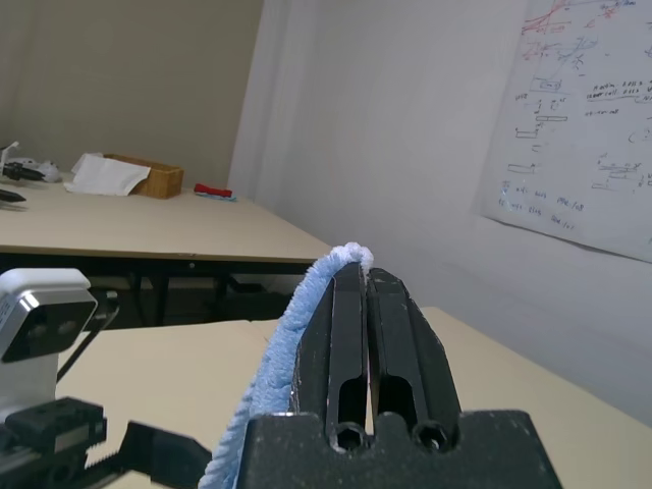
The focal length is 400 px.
The difference in camera distance, the spot at pixel <589, 213> minus the spot at pixel <230, 385>, is 0.54 m.
The camera depth at the spot at pixel <360, 46> is 1.96 m.
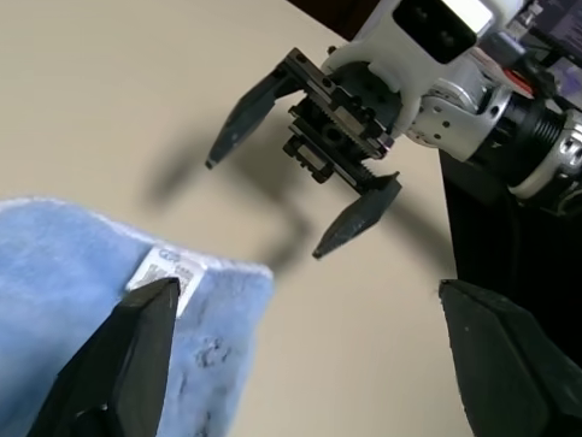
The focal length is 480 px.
The difference in camera distance, the spot at pixel <258, 396> minus the spot at pixel <122, 397>, is 0.15 m.
The camera depth at the spot at pixel <345, 385> is 0.27 m.
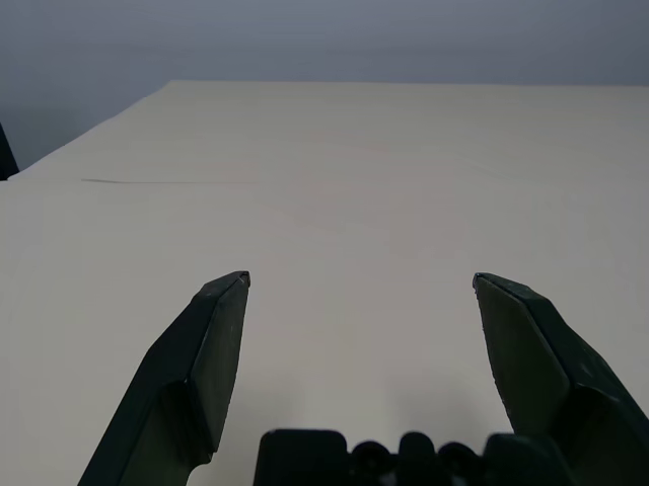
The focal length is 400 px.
The difference in camera distance, the spot at pixel <414, 406> minus the spot at pixel <412, 450>, is 0.12 m.
The camera depth at the spot at pixel <286, 318> is 0.23 m.
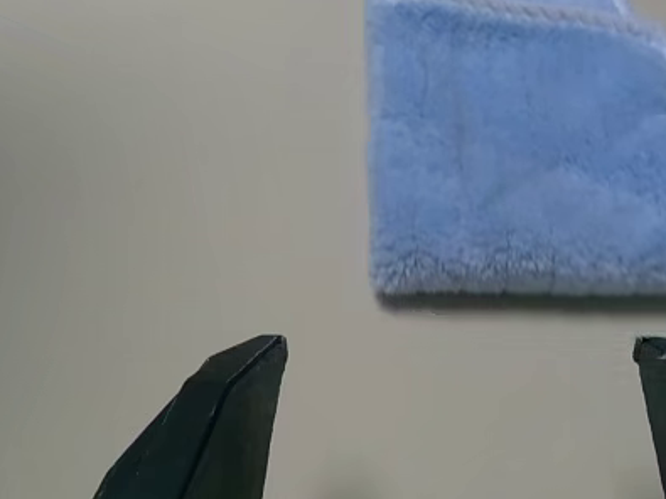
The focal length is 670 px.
The difference in camera distance, the spot at pixel <417, 71> minus the spot at pixel <289, 459>, is 0.09 m.
The camera depth at the spot at pixel <309, 245> is 0.21 m.
